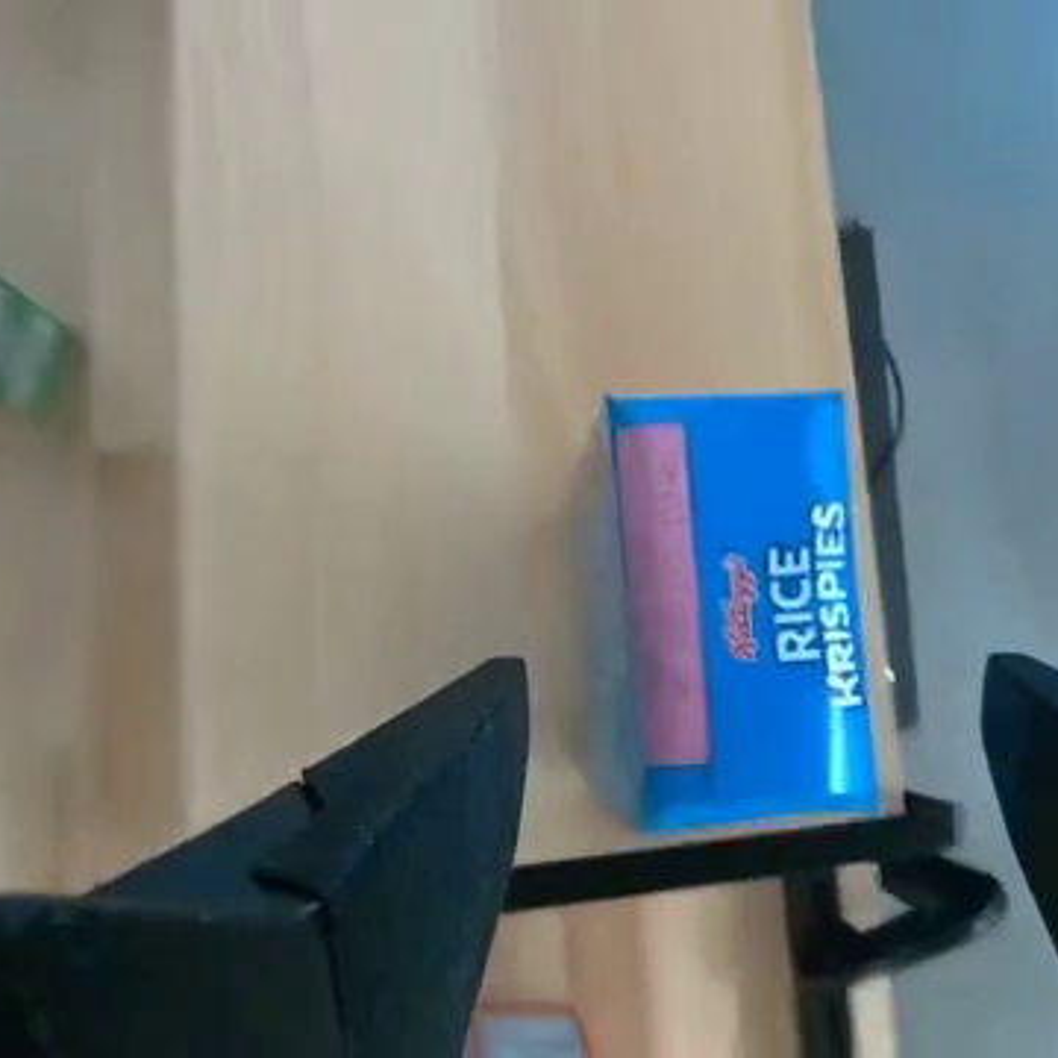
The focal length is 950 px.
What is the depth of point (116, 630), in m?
0.38
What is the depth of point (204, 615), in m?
0.25
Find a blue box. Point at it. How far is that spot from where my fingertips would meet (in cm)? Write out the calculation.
Where the fingertips would meet: pixel (766, 694), depth ~ 10.9 cm
Blue box: pixel (733, 721), depth ~ 14.6 cm
Ahead = object depth - fingertip depth = 14.6 - 10.9 = 3.7 cm
Right of the fingertips ~ -0.2 cm
Down from the fingertips ~ 1.0 cm
Straight-line distance = sqrt(ahead**2 + right**2 + down**2) = sqrt(3.7**2 + (-0.2)**2 + 1.0**2) = 3.8 cm
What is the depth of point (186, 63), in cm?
27.1
